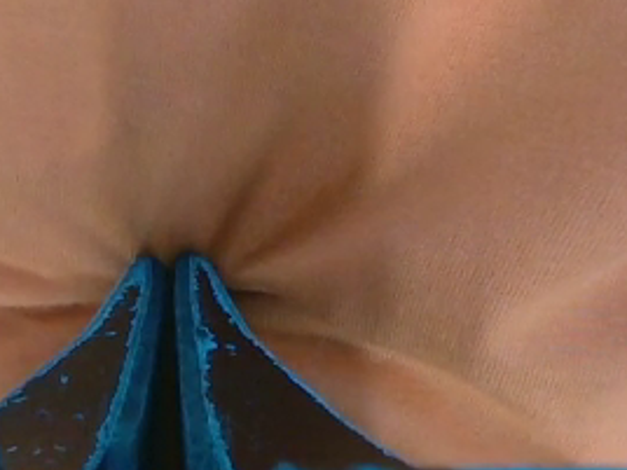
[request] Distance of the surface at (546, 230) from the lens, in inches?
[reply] Approx. 4.9 in.
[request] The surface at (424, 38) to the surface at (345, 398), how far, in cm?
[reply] Approx. 5.7 cm.
